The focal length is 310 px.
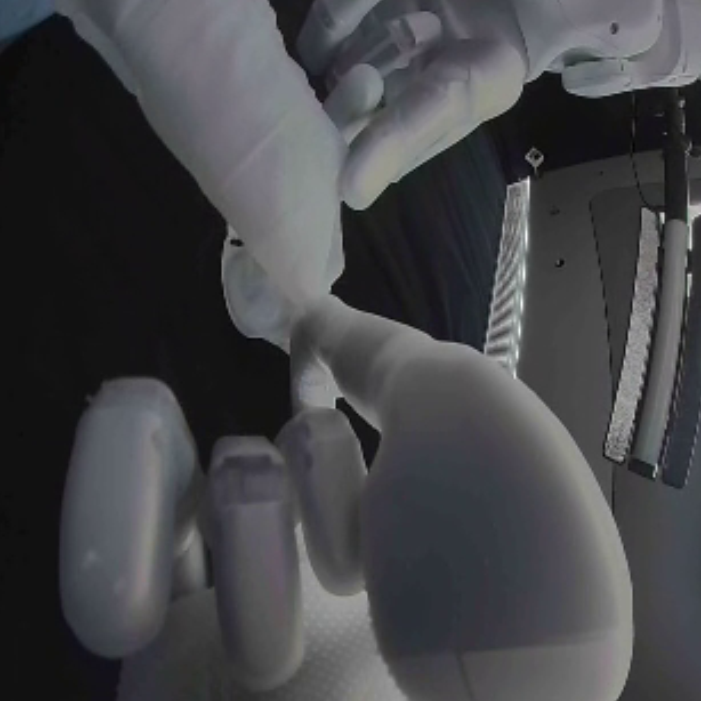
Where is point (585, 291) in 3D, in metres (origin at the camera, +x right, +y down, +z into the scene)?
(1.434, -0.345, 1.556)

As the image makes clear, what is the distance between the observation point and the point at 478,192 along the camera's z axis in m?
1.867

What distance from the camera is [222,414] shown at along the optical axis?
573mm

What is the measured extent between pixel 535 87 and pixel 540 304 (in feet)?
5.166

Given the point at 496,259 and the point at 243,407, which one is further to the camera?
the point at 496,259

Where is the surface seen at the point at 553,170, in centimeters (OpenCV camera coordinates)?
(180.3, -139.6, 229.9)

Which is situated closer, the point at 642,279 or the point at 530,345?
the point at 642,279

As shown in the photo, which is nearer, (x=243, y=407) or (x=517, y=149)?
(x=243, y=407)

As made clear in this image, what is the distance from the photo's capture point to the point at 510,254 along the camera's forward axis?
2.071 m

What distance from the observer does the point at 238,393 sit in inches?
23.85

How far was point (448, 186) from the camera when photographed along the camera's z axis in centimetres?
152.0

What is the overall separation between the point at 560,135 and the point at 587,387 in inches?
76.44

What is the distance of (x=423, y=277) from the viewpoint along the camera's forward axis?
1275 mm

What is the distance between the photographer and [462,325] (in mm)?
1547

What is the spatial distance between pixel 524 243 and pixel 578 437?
4.354 feet

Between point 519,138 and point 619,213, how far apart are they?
1050 mm

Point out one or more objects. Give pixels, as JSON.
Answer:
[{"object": "mask", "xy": [213, 67]}]

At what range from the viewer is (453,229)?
1521 millimetres
